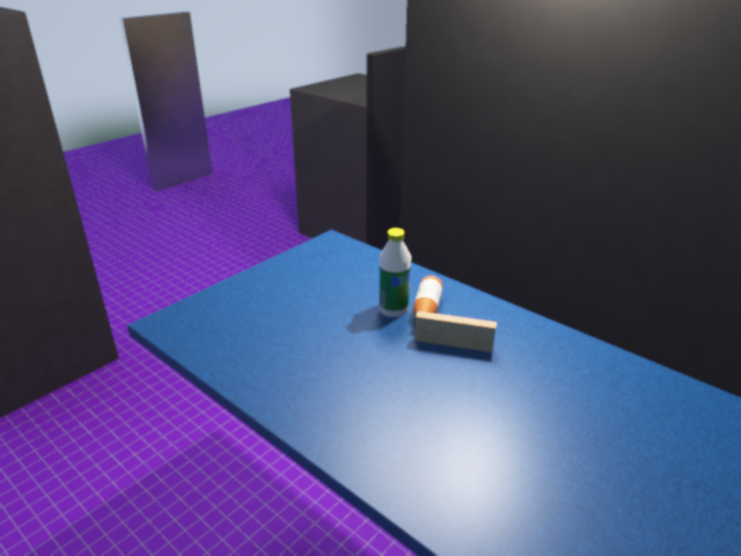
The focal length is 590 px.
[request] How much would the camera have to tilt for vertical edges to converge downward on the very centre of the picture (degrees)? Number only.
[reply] 59
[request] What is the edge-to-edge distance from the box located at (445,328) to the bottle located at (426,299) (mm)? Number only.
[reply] 12
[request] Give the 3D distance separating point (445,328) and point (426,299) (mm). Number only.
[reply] 92
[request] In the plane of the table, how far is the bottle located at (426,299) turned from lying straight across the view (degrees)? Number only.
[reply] 77
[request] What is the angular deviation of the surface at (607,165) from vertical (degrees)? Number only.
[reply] 0
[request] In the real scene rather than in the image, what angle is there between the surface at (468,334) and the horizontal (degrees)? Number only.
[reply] 90
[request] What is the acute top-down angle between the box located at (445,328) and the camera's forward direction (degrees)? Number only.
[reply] 76
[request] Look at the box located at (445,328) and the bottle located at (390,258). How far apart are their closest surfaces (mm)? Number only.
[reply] 72
